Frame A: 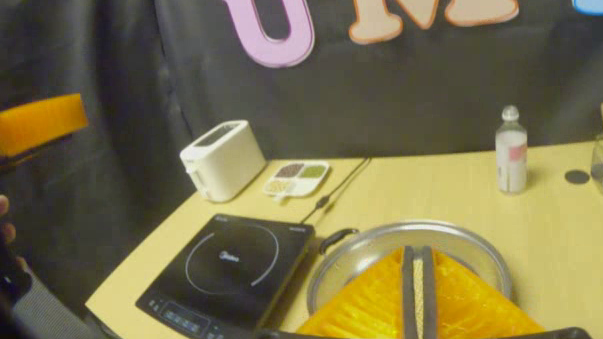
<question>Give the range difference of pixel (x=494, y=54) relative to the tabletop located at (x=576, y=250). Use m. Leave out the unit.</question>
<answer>0.171</answer>
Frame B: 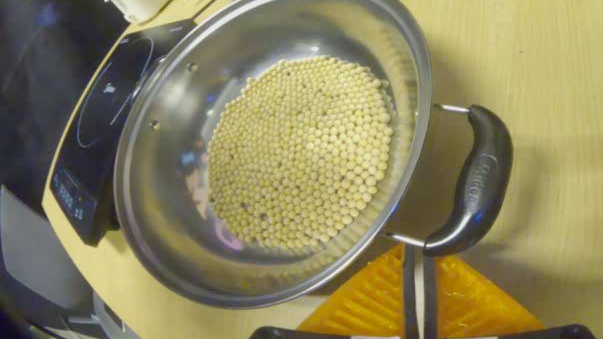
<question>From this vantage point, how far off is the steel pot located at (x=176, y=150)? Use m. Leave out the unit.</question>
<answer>0.311</answer>
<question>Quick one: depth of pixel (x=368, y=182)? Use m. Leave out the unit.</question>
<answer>0.218</answer>
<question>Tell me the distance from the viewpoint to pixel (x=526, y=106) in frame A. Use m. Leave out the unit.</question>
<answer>0.564</answer>
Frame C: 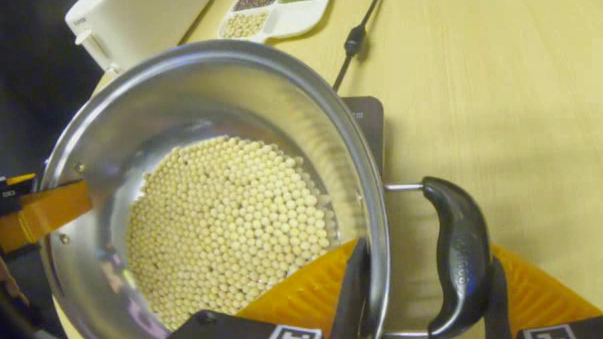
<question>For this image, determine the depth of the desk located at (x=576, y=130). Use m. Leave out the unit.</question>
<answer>0.214</answer>
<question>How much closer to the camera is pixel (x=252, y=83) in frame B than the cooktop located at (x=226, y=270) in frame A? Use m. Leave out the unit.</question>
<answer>0.218</answer>
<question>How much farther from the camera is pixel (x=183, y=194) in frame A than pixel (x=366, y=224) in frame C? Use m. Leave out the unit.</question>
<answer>0.907</answer>
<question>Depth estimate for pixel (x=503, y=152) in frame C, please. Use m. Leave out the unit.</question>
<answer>0.236</answer>
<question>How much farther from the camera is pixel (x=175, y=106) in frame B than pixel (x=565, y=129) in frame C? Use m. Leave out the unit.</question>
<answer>0.091</answer>
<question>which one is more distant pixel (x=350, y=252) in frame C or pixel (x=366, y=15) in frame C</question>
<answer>pixel (x=366, y=15) in frame C</answer>
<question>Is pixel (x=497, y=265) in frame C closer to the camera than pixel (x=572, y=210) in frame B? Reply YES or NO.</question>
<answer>YES.</answer>
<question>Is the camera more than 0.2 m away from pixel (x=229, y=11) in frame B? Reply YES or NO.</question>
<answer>YES.</answer>
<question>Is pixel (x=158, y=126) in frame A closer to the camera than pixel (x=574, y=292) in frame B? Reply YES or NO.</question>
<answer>NO.</answer>
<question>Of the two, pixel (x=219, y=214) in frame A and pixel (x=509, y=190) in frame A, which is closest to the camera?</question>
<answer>pixel (x=509, y=190) in frame A</answer>
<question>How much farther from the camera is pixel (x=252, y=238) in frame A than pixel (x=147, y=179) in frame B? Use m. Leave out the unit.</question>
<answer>0.295</answer>
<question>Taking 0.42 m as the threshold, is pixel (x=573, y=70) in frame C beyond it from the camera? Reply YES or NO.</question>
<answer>NO.</answer>
